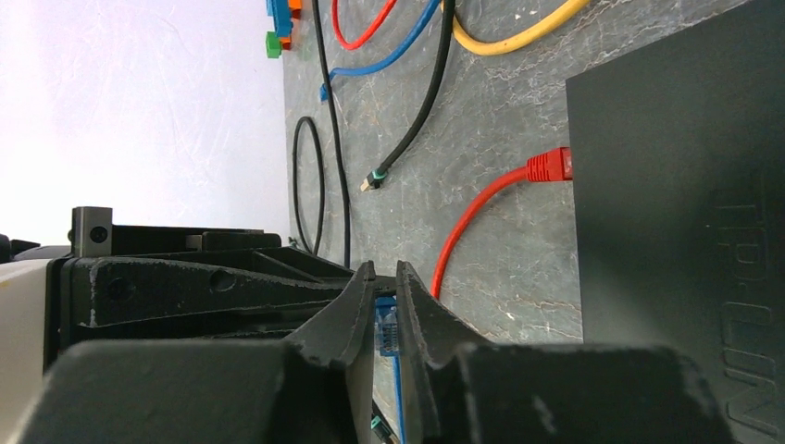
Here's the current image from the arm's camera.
**Is the gripper currently to the right of the red plug at (x=549, y=166), so that it must move left?**
nope

